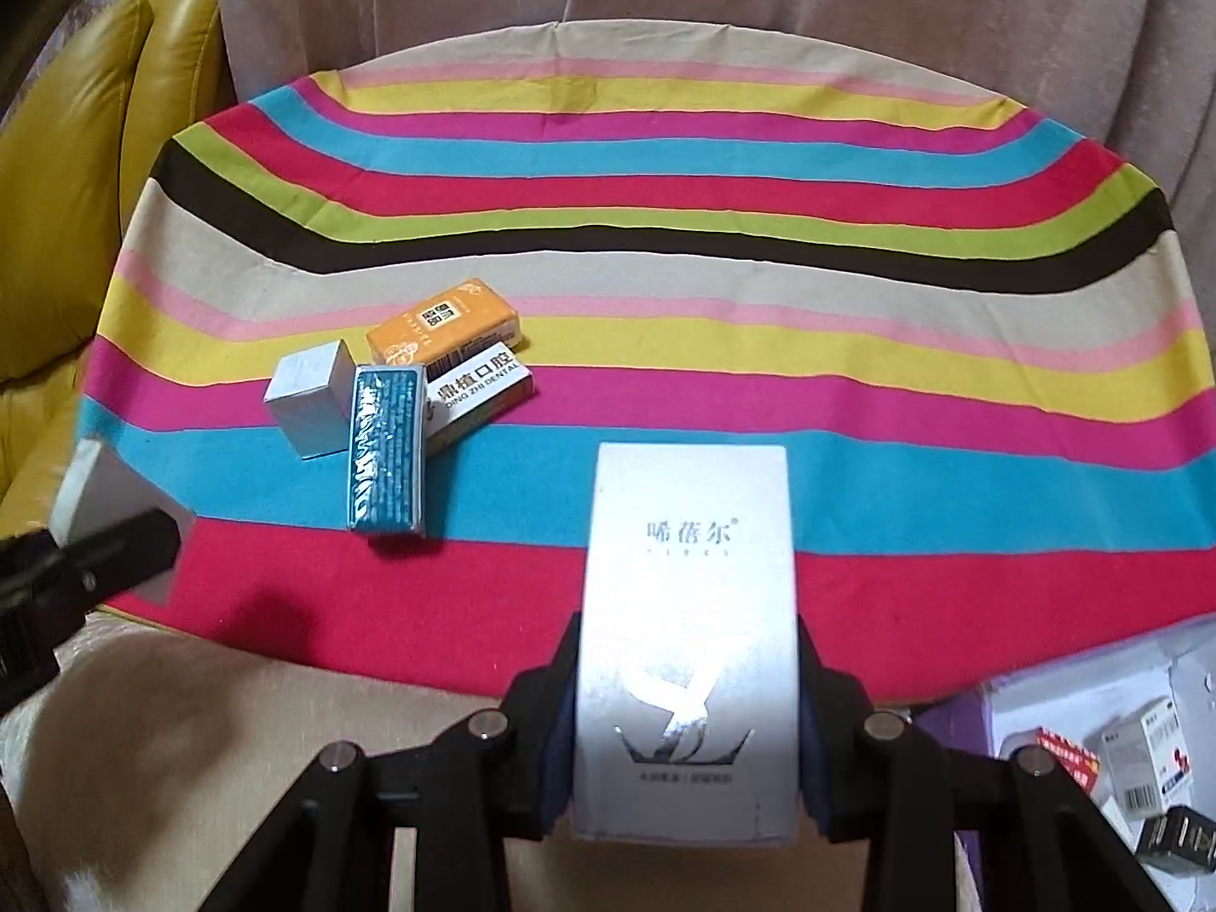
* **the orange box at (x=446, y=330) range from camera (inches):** 9.3
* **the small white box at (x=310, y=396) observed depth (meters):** 0.190
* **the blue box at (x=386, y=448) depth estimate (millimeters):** 179
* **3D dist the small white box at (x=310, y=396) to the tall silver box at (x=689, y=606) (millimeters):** 204
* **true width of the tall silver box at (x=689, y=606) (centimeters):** 4.1
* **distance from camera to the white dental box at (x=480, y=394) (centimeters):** 22.7
